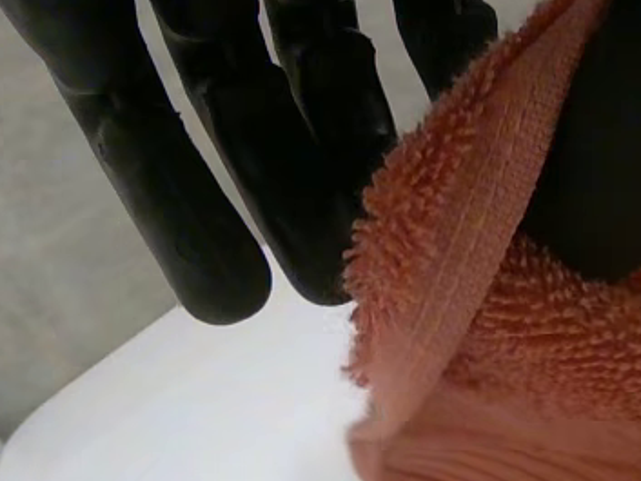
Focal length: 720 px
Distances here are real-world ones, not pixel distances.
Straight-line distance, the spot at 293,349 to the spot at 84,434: 0.209 metres.
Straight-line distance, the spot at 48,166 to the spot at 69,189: 0.026 metres.
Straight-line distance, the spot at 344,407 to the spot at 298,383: 0.058 metres.
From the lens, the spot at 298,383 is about 0.444 metres away.
